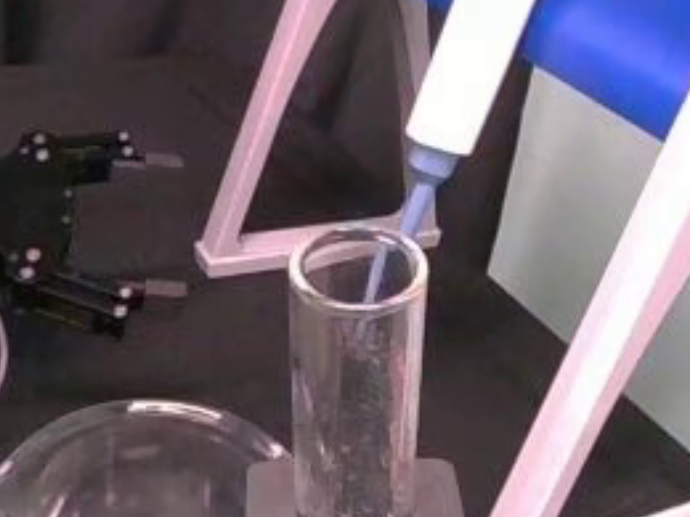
With point [619, 258] set to zero depth, point [338, 117] sits at 64 cm.
Of point [54, 38] and point [574, 139], the one nearer the lens is point [54, 38].
For point [203, 478] versus point [404, 43], the deeper object is point [404, 43].
Point [598, 141] has a depth from the camera of 100 cm.
